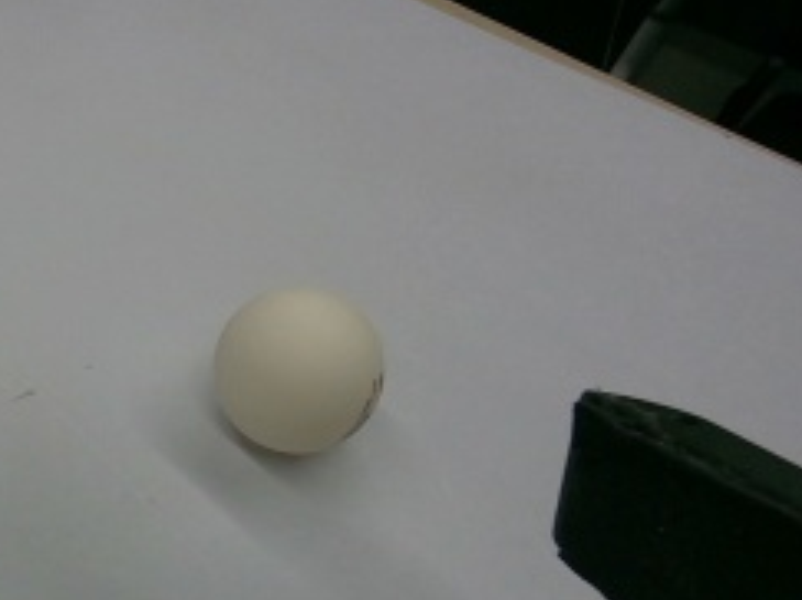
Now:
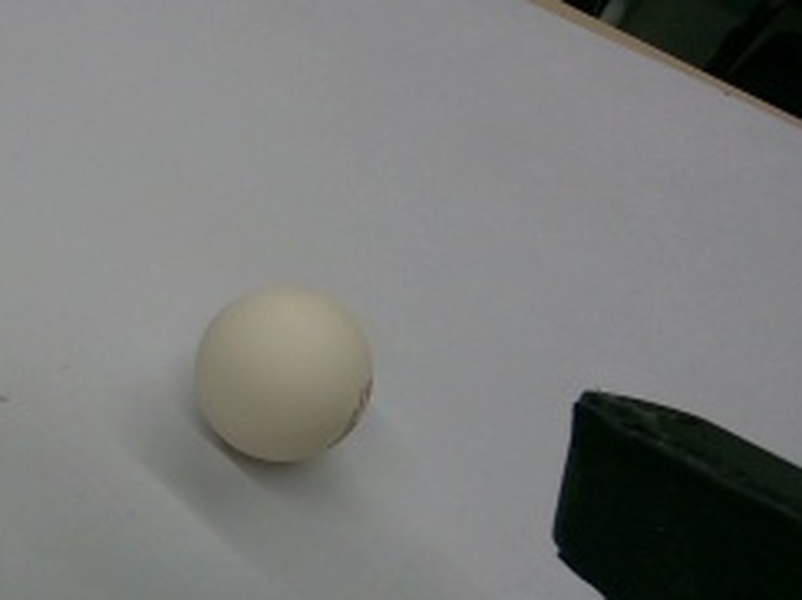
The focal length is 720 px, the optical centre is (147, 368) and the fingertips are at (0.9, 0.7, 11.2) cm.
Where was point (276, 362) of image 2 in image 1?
[292, 351]
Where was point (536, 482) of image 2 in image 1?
[539, 480]
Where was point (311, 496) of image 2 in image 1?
[325, 488]
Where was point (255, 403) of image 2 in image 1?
[272, 394]
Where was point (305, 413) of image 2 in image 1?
[320, 403]
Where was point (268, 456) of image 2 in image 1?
[284, 448]
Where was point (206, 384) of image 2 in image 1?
[224, 378]
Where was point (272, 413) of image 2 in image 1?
[288, 403]
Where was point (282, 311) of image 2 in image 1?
[297, 307]
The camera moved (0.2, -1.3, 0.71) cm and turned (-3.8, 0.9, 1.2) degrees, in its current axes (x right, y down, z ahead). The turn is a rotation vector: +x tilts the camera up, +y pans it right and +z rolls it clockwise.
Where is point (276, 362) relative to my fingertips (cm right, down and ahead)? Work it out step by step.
Same point in image 1: (292, 351)
Lens distortion: small
With the camera's turn undone = (292, 351) rotated by (3.8, -0.9, -1.2) degrees = (280, 300)
Disparity in y = 300 − 362 = -62 px
Pixels from centre = 300 − 368 = -68 px
Depth = (focal length × move down − pixels from centre × move ahead) ÷ disparity = (720 × (-1.3) − (-68) × 0.71) ÷ (-62) = (-936 − (-48.28)) ÷ (-62) = -887.72 ÷ (-62) = 14.3 cm
Right of the camera = (x − centre x) × depth ÷ focal length = (276 − 147) × 14.3 ÷ 720 = 2.6 cm
Down from the camera = (y − centre y) × depth ÷ focal length = (362 − 368) × 14.3 ÷ 720 = -0.1 cm
From the fingertips = (right, down, depth) − fingertips = (2.6, -0.1, 14.3) − (0.9, 0.7, 11.2) = (1.7, -0.8, 3.1) cm
Is that point where the fingertips would close? no
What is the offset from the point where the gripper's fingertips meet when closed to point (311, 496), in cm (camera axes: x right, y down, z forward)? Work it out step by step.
Same point in image 1: (325, 488)
Lens distortion: small
With the camera's turn undone = (325, 488) rotated by (3.8, -0.9, -1.2) degrees = (314, 435)
Disparity in y = 435 − 496 = -61 px
Pixels from centre = 435 − 368 = 67 px
Depth = (focal length × move down − pixels from centre × move ahead) ÷ disparity = (720 × (-1.3) − 67 × 0.71) ÷ (-61) = (-936 − 47.57) ÷ (-61) = -983.57 ÷ (-61) = 16.1 cm
Right of the camera = (x − centre x) × depth ÷ focal length = (311 − 147) × 16.1 ÷ 720 = 3.7 cm
Down from the camera = (y − centre y) × depth ÷ focal length = (496 − 368) × 16.1 ÷ 720 = 2.9 cm
From the fingertips = (right, down, depth) − fingertips = (3.7, 2.9, 16.1) − (0.9, 0.7, 11.2) = (2.8, 2.2, 4.9) cm
Is that point where the fingertips would close? no
